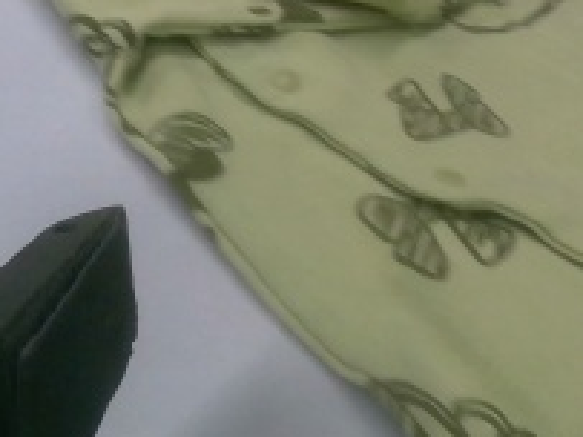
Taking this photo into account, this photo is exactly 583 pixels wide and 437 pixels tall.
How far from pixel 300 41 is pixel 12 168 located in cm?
10.1

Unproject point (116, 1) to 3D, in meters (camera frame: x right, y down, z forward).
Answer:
(-0.058, -0.072, 0.207)

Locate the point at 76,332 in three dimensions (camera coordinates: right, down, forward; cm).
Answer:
(-2.7, 1.4, 7.9)

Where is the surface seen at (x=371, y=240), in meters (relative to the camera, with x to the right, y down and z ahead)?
(0.021, 0.005, 0.160)

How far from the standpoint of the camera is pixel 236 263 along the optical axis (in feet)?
0.51

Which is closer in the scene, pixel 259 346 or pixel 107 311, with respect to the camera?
pixel 107 311

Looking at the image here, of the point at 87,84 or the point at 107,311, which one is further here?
the point at 87,84

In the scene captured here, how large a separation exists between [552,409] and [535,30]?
6.18 inches

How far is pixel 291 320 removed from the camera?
0.482 feet

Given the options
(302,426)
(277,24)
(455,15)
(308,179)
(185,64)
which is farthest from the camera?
(455,15)

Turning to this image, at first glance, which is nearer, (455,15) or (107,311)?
(107,311)

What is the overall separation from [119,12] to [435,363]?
14.6 centimetres

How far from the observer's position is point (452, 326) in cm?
14.7

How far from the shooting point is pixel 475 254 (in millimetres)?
161

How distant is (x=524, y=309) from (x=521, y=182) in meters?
0.04

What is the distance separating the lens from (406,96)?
0.20 m

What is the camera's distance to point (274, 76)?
197mm

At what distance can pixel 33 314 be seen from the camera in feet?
0.23

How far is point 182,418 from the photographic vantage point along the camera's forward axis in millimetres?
134

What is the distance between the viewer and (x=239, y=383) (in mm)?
140

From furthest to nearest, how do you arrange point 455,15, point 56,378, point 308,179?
point 455,15 → point 308,179 → point 56,378

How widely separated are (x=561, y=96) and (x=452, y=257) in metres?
0.09

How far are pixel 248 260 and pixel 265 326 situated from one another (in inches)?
0.66
